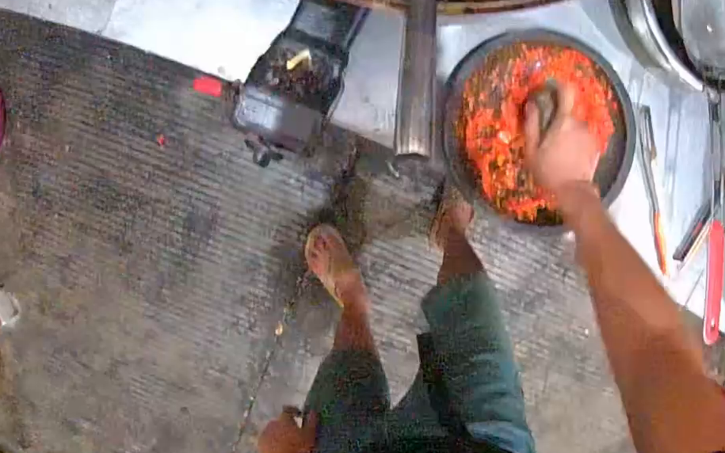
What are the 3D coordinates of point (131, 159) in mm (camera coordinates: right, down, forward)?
(-595, -186, 1151)

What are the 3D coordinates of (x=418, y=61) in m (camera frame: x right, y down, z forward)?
(0.037, -0.114, 0.321)

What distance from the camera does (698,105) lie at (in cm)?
59.7

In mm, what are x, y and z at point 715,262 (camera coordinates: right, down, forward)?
(425, 29, 477)

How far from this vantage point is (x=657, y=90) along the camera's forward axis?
597 mm

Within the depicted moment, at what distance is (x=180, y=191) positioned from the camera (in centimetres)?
116.1

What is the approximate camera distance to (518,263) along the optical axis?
1.264 metres

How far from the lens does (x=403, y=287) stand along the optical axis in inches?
48.69

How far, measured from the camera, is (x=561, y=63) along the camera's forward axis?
1.787 ft

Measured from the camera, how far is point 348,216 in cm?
119.4

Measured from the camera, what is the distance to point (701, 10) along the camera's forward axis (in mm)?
480

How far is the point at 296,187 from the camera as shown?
1.164 meters
